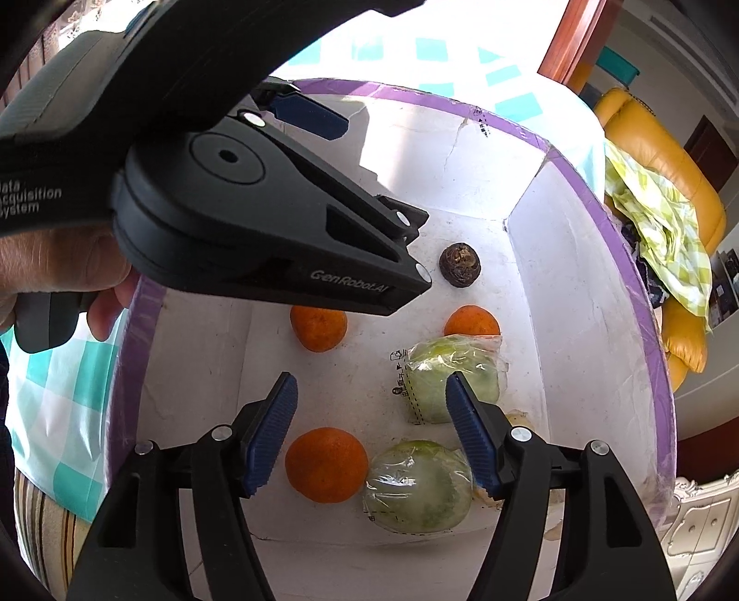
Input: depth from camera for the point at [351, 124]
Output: It's 0.201 m away.
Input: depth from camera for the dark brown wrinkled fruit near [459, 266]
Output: It's 0.222 m away.
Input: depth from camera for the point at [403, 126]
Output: It's 0.207 m away.
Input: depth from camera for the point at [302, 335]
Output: It's 0.166 m away.
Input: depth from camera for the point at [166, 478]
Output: It's 0.053 m away.
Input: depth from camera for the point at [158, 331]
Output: It's 0.083 m away.
